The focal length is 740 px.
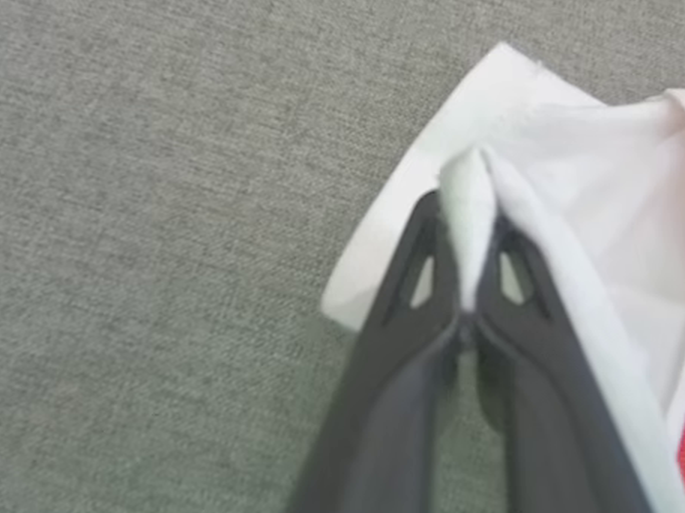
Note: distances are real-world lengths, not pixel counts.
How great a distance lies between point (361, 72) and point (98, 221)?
0.066 meters

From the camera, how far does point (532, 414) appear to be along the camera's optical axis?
0.231ft

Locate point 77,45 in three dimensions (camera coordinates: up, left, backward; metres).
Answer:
(0.048, 0.060, -0.169)

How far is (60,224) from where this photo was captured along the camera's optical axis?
0.157m

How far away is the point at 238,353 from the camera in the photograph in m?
0.152

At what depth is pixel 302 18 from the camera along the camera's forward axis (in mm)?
176

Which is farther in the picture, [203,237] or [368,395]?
[203,237]

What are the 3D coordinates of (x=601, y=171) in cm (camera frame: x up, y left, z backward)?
(1.9, -5.9, -16.0)

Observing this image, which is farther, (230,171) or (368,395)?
(230,171)

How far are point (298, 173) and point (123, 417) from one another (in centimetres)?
5.9

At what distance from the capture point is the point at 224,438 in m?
0.148

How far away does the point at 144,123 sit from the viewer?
6.47 inches

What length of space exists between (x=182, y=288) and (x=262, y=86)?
4.9 centimetres

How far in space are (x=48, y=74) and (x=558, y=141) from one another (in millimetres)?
115

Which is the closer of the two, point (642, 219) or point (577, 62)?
point (642, 219)

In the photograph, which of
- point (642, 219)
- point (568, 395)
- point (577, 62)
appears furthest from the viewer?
point (577, 62)

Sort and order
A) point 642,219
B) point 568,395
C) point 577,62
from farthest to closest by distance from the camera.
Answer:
point 577,62 → point 642,219 → point 568,395

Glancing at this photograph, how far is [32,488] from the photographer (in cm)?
14.4

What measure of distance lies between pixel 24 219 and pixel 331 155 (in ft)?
0.209

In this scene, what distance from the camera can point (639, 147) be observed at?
161mm

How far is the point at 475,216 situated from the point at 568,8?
121 millimetres

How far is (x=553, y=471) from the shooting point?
2.60 inches

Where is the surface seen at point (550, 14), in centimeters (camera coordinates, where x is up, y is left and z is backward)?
(6.4, -5.4, -18.2)
